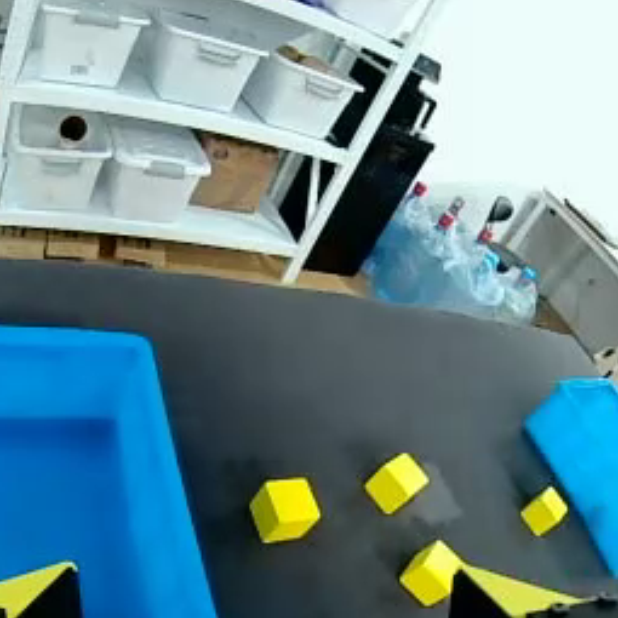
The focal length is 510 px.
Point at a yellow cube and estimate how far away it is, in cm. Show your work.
Position in the image: (284, 510)
Edge pixels: (253, 514), (316, 505)
Apparent size = sqrt((316 - 253)^2 + (514 - 505)^2) = 64 px
Real size: about 4.0 cm
Distance from the camera = focal length * real size / apparent size = 510 * 4.0 / 64 = 31.9 cm
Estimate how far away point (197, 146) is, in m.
1.526
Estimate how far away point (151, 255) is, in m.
1.651
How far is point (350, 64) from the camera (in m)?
1.645
